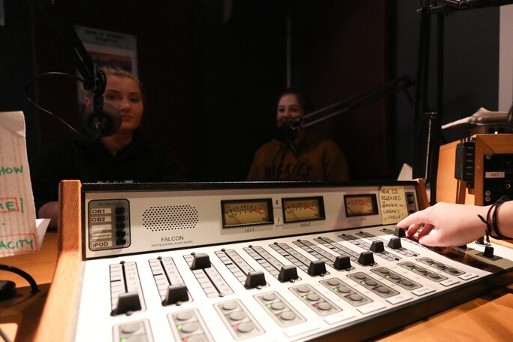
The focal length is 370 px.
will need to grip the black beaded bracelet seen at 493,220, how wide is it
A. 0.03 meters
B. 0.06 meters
B.
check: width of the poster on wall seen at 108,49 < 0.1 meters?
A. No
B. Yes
A.
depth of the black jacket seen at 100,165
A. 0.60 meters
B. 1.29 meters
B.
